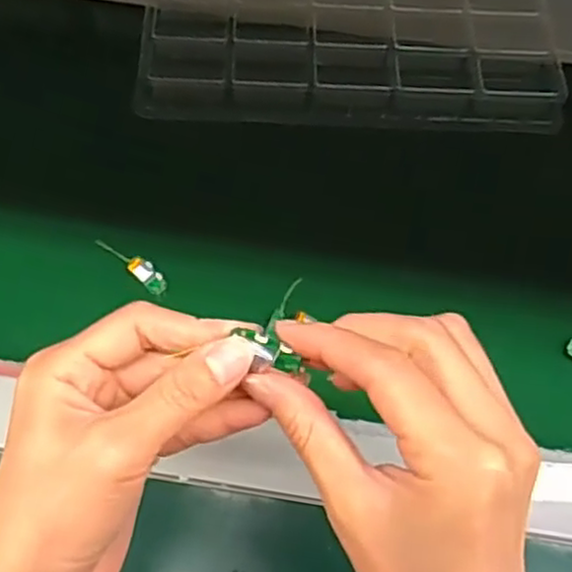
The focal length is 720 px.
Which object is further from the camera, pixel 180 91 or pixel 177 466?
pixel 180 91

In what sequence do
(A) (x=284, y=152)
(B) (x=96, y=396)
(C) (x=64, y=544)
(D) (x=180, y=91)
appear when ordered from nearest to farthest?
(C) (x=64, y=544) → (B) (x=96, y=396) → (D) (x=180, y=91) → (A) (x=284, y=152)

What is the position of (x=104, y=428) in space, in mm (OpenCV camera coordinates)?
(-60, 47, 237)

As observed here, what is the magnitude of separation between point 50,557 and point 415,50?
1.340 ft

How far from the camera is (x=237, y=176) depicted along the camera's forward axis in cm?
72.3

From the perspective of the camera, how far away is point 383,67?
1.629 ft

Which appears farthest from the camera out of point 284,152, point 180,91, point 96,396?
point 284,152

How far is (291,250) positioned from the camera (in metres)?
0.730

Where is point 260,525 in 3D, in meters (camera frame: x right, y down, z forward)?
(-0.013, 0.123, 0.375)

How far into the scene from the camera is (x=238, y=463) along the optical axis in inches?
15.12

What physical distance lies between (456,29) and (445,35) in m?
0.010

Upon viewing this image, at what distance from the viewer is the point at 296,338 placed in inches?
10.24

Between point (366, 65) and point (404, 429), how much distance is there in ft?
1.101

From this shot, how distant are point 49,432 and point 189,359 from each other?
53 mm

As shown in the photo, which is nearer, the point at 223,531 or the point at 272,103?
the point at 223,531

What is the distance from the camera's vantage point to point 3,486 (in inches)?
9.50

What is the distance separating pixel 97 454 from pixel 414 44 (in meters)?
0.383

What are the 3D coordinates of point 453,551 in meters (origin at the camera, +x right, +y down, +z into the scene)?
(0.051, 0.081, 0.226)

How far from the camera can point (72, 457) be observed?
0.767ft

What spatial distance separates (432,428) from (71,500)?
117 millimetres

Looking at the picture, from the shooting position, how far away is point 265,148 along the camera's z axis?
0.715 meters

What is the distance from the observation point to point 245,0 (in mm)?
515

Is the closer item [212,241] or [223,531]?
[223,531]
